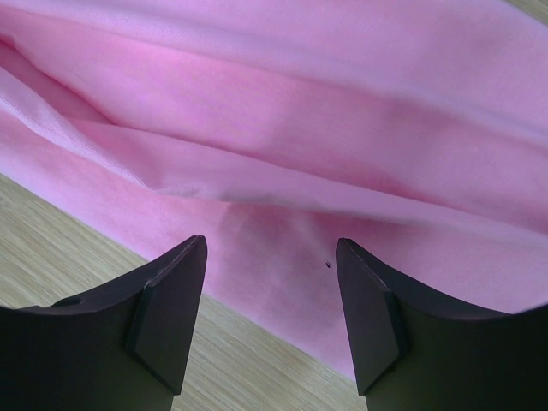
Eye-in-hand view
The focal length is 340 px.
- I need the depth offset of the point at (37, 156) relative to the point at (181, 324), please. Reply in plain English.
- by 69mm
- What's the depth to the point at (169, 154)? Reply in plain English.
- About 161mm from the camera.
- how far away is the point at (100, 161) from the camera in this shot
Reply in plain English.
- Its depth is about 147mm.
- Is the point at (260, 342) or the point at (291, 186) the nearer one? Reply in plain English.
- The point at (291, 186), it seems.
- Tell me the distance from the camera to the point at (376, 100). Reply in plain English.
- 157mm or so.
